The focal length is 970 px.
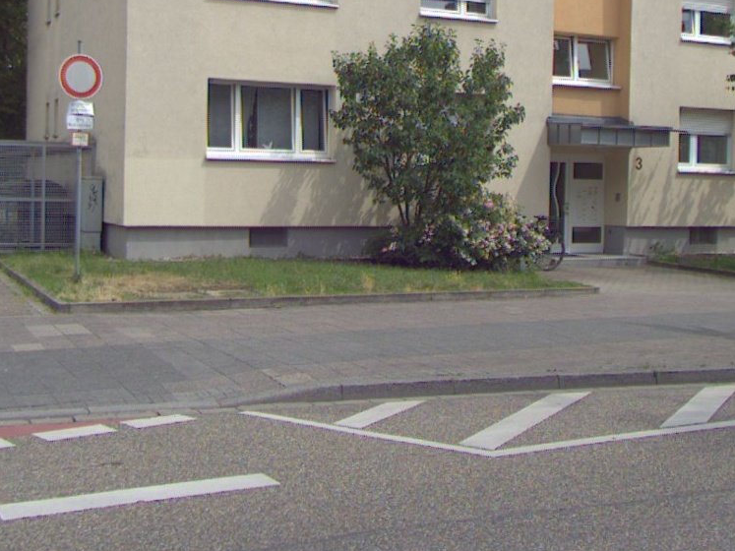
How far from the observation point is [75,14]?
19.4 metres

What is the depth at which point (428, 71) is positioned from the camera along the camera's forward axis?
1595 cm

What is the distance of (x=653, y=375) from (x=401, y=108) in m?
8.29

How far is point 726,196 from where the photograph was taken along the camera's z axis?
22513 mm

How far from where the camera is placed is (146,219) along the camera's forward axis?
648 inches

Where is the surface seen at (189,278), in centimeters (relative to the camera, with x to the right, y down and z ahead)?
(-242, 5, 1302)

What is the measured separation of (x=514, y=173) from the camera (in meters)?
19.8

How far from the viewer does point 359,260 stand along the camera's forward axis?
49.4 ft

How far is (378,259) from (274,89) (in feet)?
14.0

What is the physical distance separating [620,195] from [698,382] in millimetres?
13362

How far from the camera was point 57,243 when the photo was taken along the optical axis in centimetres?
1681

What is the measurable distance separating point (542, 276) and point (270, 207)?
205 inches

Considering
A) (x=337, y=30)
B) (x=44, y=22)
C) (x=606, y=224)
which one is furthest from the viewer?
(x=44, y=22)

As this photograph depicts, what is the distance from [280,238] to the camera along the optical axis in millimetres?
17632

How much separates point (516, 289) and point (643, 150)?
8818mm

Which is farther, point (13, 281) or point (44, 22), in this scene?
point (44, 22)

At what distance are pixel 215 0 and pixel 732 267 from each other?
10.7 m

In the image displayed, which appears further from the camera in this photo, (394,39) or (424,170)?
(394,39)

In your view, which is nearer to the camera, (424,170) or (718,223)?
(424,170)

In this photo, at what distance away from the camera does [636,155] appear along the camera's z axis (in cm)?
2117

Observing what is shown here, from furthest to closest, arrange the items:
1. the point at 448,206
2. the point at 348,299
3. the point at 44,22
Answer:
1. the point at 44,22
2. the point at 448,206
3. the point at 348,299

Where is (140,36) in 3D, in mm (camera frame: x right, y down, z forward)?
(-3876, -3904, 15988)

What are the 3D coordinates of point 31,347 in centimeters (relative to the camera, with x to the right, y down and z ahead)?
(-297, 62, 839)
